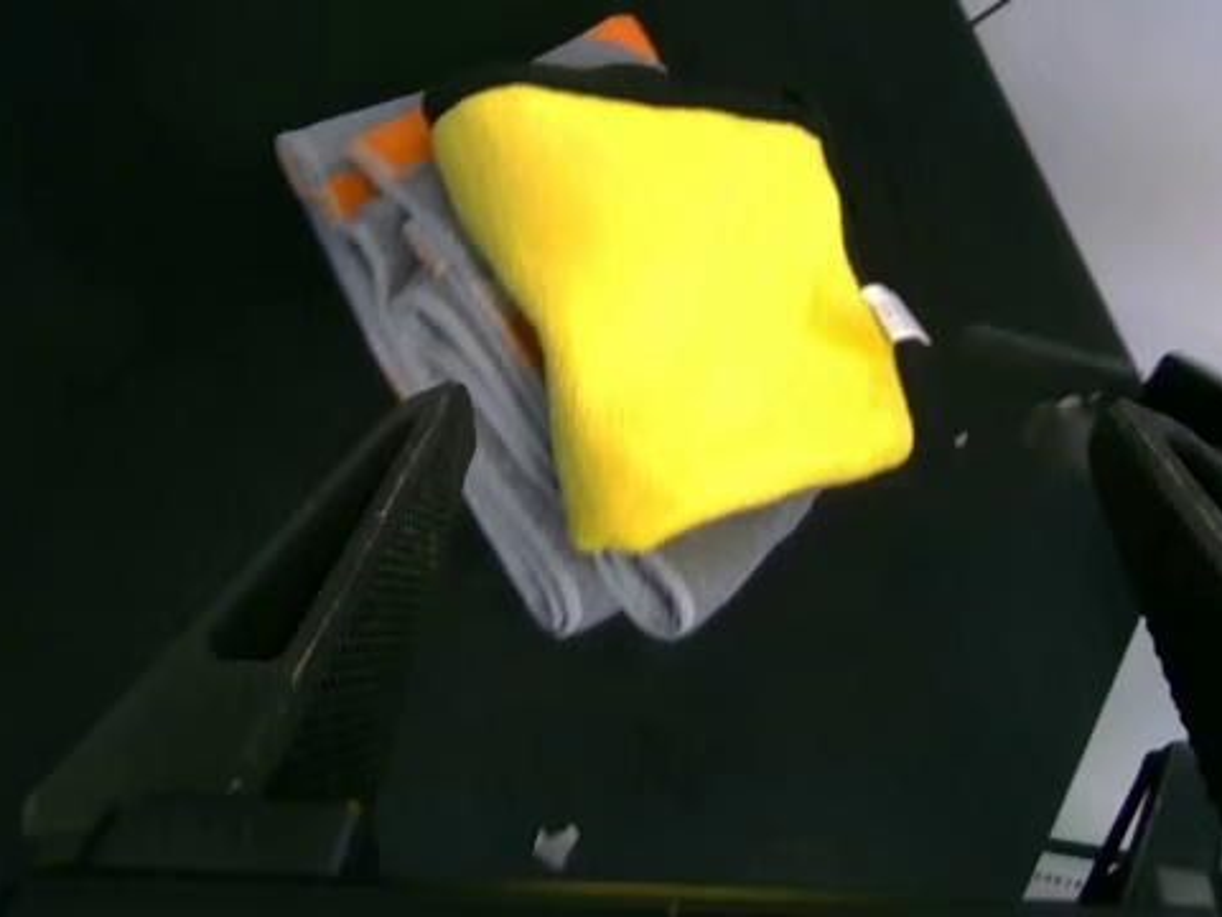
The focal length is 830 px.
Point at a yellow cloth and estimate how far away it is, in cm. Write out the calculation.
Pixel: (650, 212)
Endpoints: (610, 100), (750, 505)
Apparent size = sqrt((750 - 610)**2 + (505 - 100)**2) = 429 px
Physical size ~ 12.6 cm
Distance from the camera = focal length * physical size / apparent size = 830 * 12.6 / 429 = 24.4 cm
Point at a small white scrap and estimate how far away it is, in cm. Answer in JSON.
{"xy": [556, 841], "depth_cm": 27.4}
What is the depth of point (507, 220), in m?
0.23
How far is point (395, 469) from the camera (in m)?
0.10
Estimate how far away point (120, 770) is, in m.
0.06
